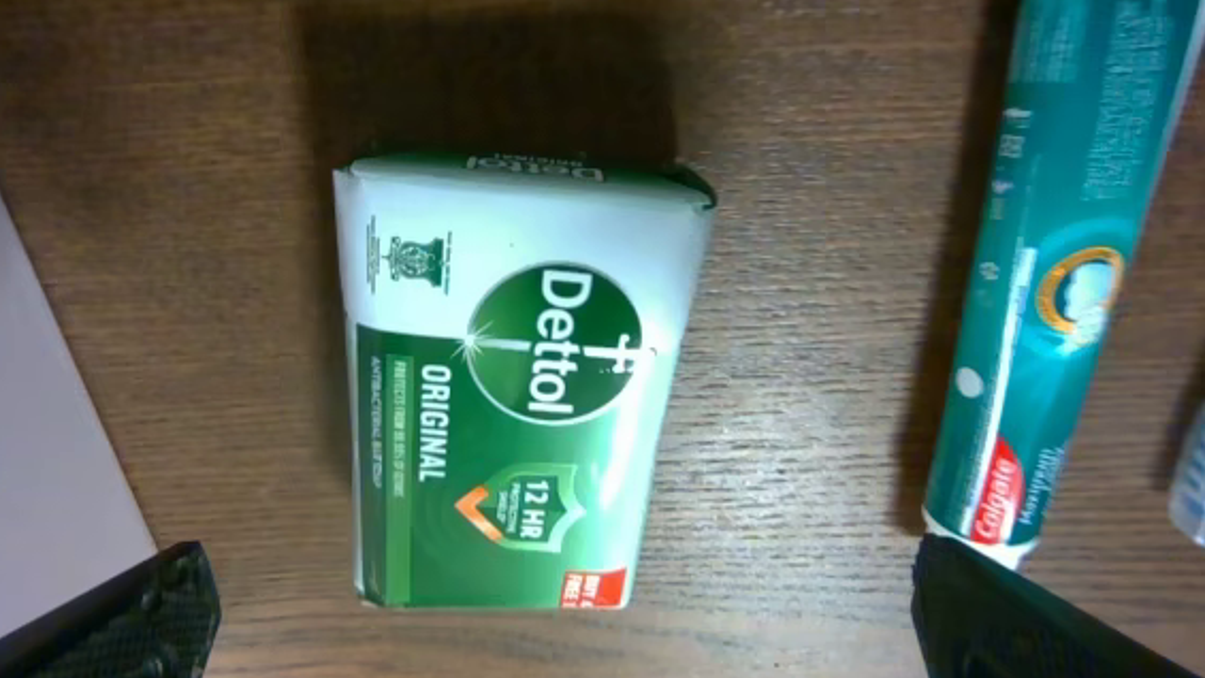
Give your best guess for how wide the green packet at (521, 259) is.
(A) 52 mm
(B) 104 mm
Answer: A
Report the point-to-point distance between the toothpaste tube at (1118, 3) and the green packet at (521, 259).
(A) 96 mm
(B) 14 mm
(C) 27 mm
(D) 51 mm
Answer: A
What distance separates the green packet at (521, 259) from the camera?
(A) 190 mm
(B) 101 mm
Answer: B
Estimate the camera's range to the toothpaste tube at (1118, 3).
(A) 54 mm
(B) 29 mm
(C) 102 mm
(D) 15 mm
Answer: C
